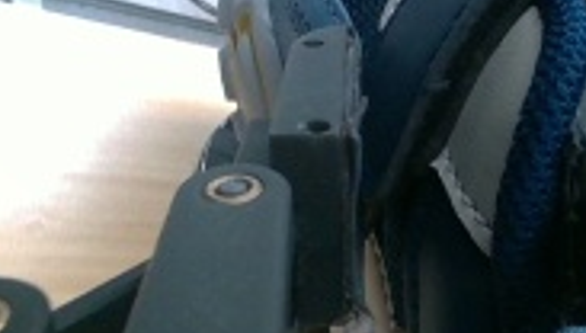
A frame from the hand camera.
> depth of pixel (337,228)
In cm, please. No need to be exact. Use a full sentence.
The depth of pixel (337,228) is 8 centimetres.
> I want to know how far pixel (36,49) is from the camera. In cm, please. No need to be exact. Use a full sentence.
The camera sees pixel (36,49) at a depth of 46 centimetres.
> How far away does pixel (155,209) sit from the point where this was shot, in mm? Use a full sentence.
The range from the camera to pixel (155,209) is 399 millimetres.
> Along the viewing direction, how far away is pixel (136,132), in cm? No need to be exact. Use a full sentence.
The camera is separated from pixel (136,132) by 44 centimetres.
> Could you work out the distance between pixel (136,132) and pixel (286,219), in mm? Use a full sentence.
The estimated distance from pixel (286,219) to pixel (136,132) is 382 millimetres.
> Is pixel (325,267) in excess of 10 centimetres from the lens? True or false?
false
